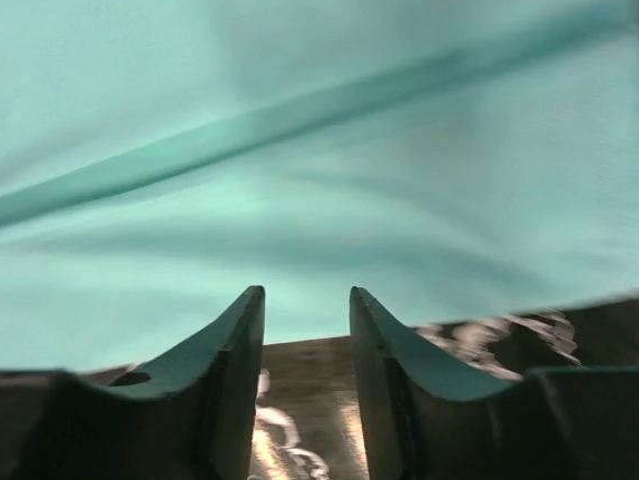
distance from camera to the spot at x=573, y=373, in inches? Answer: 1.4 in.
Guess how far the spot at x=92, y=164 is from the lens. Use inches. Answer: 8.7 in.
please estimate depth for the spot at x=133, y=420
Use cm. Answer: 4.5 cm.
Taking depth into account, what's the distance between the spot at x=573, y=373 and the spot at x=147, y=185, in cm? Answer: 21.9 cm.
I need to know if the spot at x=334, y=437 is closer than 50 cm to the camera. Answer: Yes.
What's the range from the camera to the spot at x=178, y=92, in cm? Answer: 19.9 cm.
